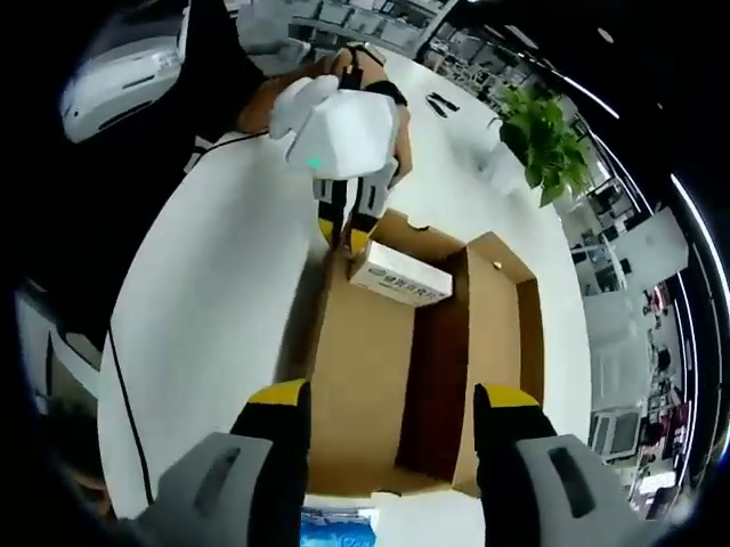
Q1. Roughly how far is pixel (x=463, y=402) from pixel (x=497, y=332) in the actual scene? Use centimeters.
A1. My estimate is 11.3 cm.

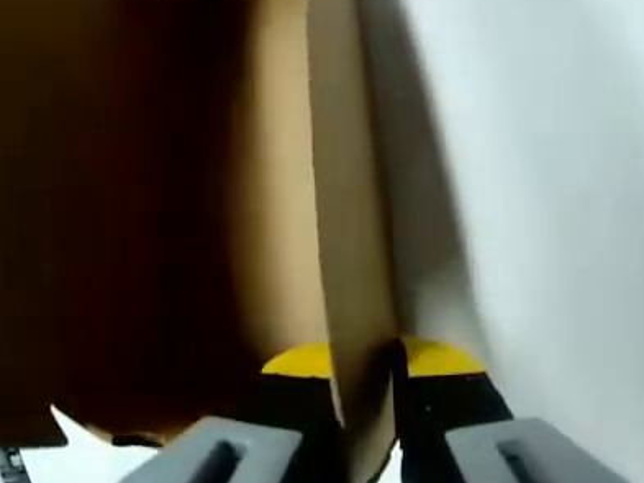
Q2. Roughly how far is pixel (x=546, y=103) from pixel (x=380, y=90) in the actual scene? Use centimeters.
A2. My estimate is 8.8 cm.

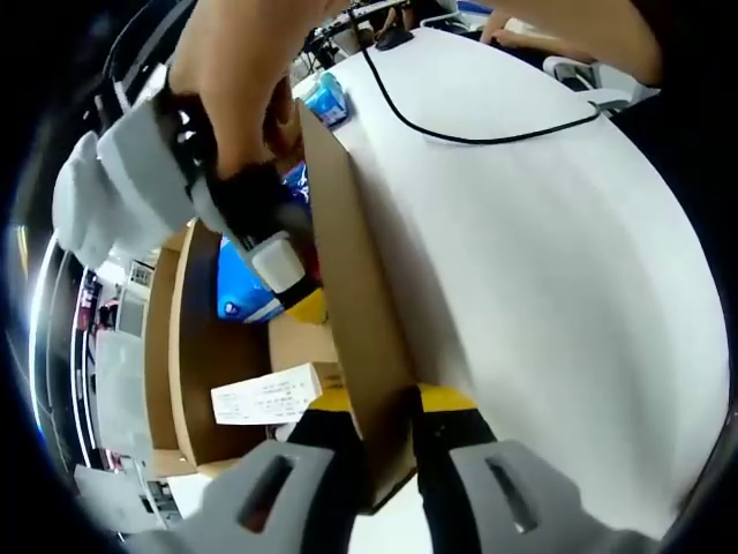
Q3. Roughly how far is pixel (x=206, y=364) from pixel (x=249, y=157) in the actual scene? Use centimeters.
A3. My estimate is 16.6 cm.

